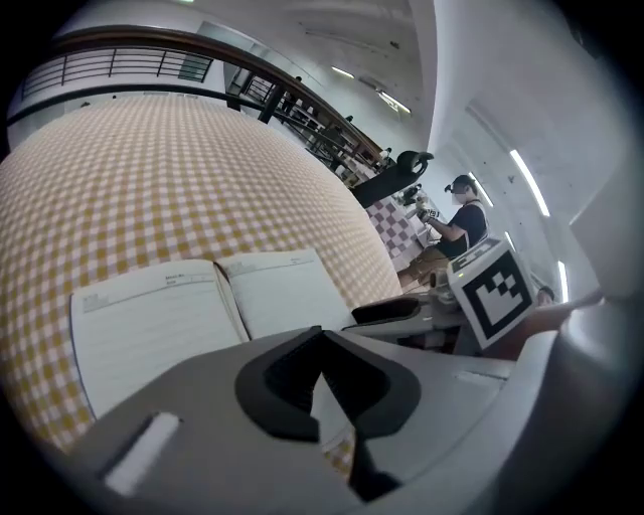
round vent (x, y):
not in this picture
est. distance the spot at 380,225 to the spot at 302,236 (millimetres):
1379
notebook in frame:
yes
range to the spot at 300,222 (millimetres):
268
